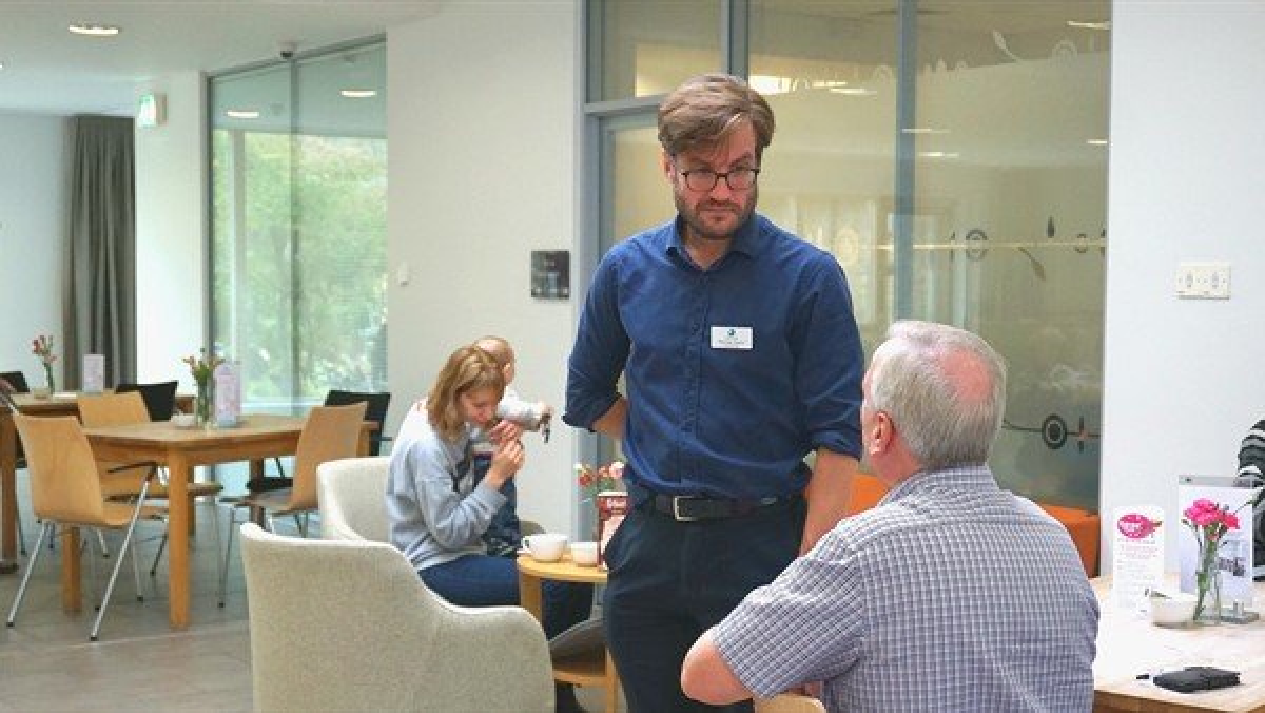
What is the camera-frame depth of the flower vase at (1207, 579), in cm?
369.5
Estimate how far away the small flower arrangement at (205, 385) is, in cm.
792.2
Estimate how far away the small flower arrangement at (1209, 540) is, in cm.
368.9
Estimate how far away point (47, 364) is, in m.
9.883
